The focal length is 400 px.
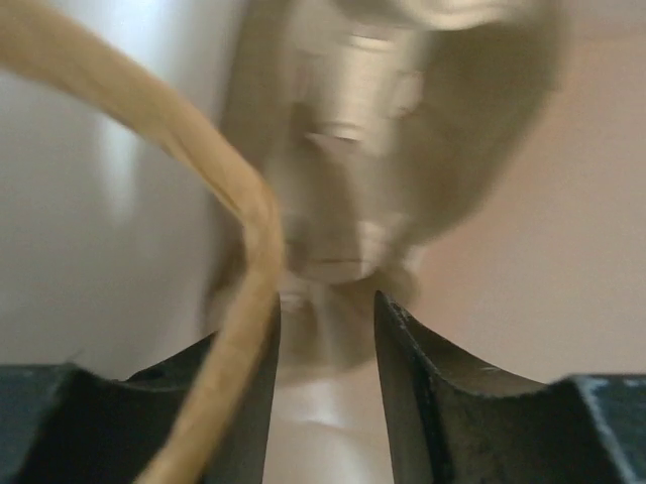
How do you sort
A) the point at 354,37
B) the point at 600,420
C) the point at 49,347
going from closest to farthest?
the point at 600,420 < the point at 354,37 < the point at 49,347

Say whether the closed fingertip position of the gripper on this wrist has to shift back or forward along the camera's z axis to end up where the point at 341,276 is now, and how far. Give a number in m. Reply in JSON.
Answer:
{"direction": "forward", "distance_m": 0.024}

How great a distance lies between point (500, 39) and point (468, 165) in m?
0.051

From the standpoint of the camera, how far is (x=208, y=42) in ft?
0.538

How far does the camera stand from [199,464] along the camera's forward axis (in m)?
0.065

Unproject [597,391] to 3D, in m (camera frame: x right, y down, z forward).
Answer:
(0.022, 0.012, 0.032)

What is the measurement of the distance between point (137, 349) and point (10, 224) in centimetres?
9.6

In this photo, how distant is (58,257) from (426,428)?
0.183 metres

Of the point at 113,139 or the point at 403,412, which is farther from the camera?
the point at 113,139

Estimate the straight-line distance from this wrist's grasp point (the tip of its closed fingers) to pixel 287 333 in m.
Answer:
0.041

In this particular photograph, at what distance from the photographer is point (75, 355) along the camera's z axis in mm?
208

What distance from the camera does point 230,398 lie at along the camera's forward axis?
75 millimetres

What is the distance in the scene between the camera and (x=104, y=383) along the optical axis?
0.040 metres

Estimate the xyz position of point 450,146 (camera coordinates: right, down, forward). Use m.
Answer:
(0.052, -0.044, 0.173)

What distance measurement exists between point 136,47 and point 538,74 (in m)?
0.162

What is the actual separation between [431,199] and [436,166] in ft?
0.047

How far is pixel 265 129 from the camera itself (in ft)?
0.521

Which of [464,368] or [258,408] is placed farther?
[258,408]

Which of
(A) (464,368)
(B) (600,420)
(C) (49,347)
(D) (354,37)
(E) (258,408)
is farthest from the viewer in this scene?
(C) (49,347)

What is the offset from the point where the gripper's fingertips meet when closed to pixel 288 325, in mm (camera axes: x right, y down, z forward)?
(-18, 17, 28)

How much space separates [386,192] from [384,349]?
0.075m

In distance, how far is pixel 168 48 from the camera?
0.159m

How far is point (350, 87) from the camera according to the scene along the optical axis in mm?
150

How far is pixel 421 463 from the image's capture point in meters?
0.073

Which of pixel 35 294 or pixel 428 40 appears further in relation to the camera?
pixel 35 294

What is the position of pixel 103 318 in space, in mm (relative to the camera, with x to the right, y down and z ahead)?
(-120, 37, 207)

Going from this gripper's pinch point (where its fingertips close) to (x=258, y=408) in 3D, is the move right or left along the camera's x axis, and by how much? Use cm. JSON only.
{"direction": "left", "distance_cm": 1.7}
